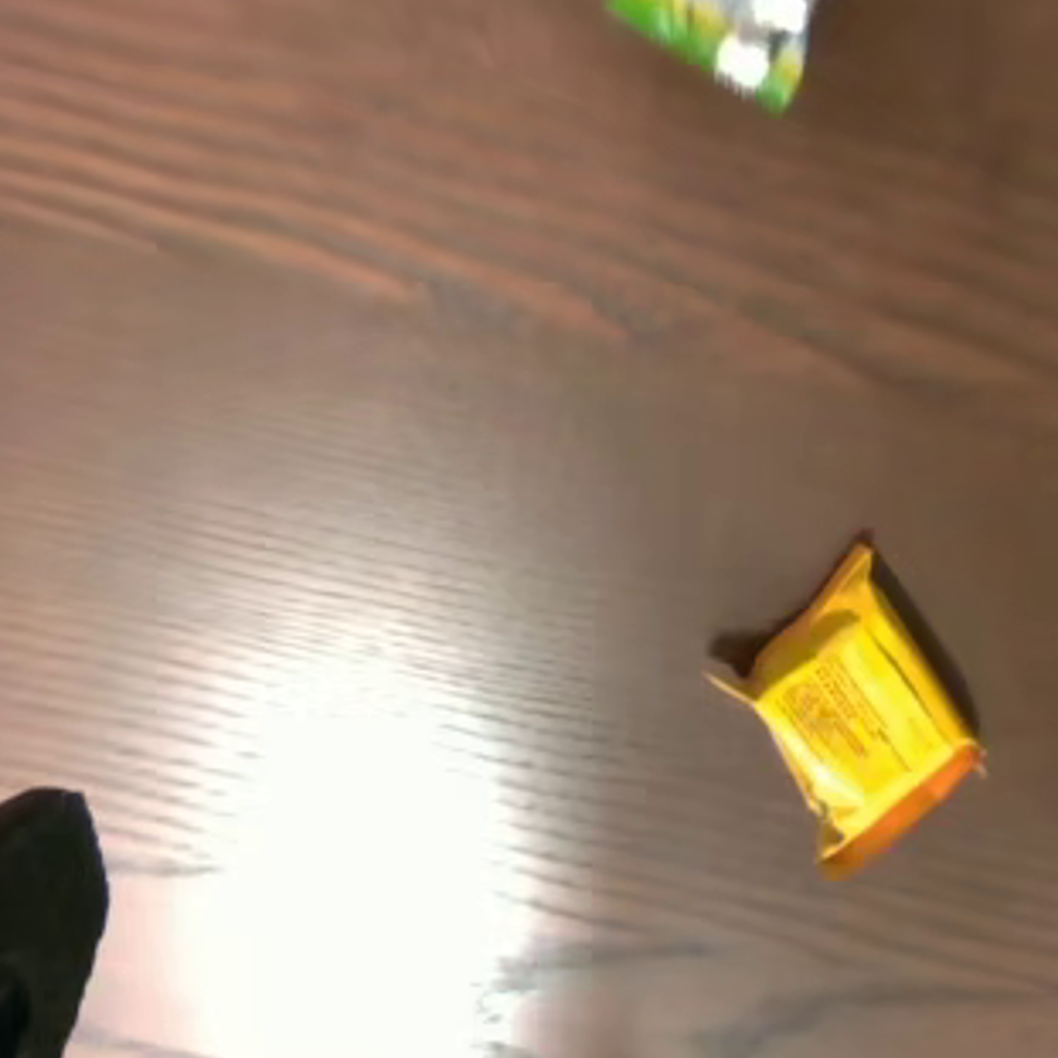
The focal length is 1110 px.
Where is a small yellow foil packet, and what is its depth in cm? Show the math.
Position in the image: (845, 692)
Opposite edges: (795, 620), (913, 822)
Apparent size = √((913 - 795)² + (822 - 620)²) = 234 px
Real size ≈ 6.7 cm
Depth = focal length × real size / apparent size = 1110 × 6.7 / 234 = 31.8 cm
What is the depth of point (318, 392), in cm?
32.3
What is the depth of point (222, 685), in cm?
33.3
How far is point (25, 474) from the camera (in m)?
0.323
